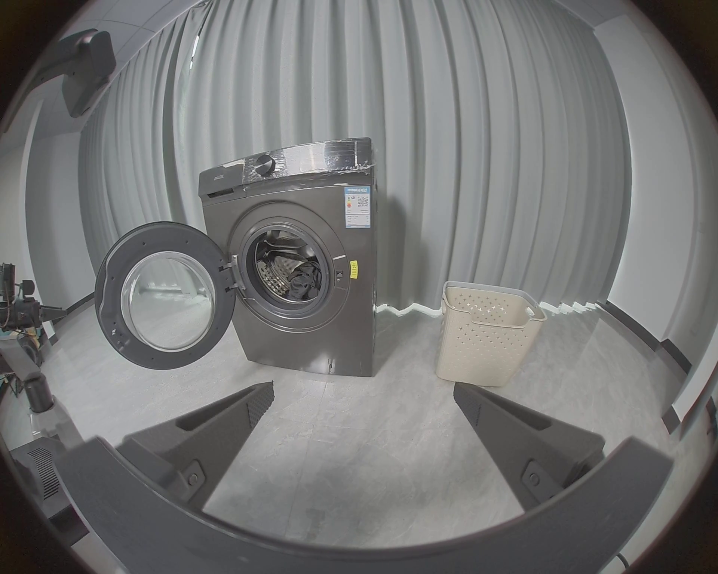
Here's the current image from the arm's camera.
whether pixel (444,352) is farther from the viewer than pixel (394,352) Nope.
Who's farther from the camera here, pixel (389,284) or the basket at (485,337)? pixel (389,284)
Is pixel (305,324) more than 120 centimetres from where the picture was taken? Nope.
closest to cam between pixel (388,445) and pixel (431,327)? pixel (388,445)
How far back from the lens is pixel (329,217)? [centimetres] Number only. 51.2
